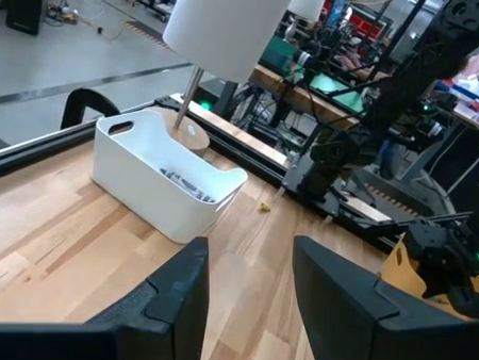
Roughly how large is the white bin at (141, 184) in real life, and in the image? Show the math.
Physical size: about 19.9 cm
Edge pixels: (97, 125), (219, 213)
Size in pixels = sqrt((219 - 97)^2 + (213 - 125)^2) = 150 px
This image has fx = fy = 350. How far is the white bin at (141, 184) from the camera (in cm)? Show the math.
Distance from the camera = focal length * physical size / size in pixels = 350 * 19.9 / 150 = 46.4 cm
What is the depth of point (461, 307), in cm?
44.6
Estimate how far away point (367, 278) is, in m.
0.075
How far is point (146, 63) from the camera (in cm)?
375.4
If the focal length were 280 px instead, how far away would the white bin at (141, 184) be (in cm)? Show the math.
Distance from the camera = focal length * physical size / size in pixels = 280 * 19.9 / 150 = 37.1 cm
